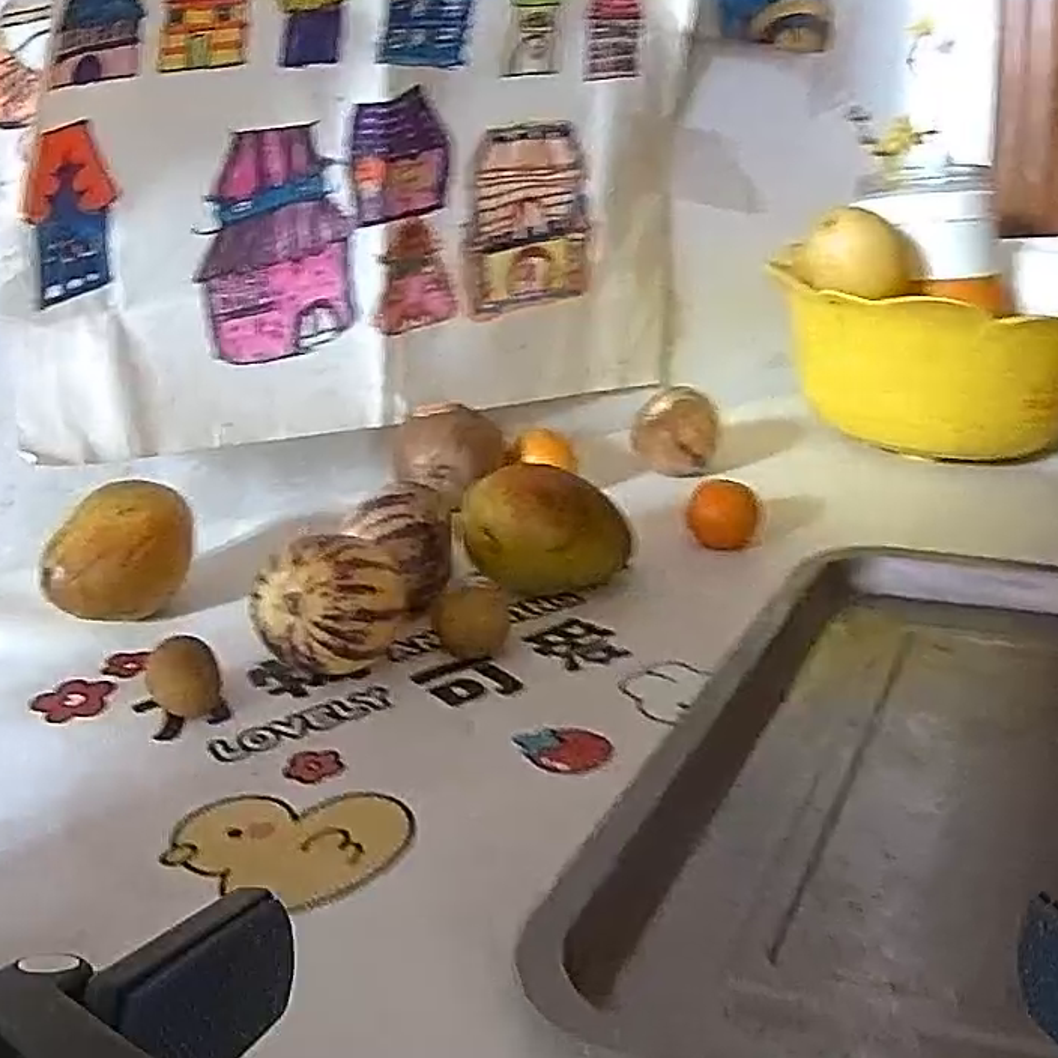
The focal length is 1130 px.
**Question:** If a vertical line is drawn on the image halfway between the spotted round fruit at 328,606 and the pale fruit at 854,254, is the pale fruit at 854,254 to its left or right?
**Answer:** right

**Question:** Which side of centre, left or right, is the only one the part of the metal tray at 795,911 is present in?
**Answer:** right

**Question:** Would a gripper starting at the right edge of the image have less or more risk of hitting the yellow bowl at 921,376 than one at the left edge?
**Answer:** more

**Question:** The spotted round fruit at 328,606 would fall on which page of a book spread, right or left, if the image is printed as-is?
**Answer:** left

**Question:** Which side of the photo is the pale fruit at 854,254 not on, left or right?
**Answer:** left

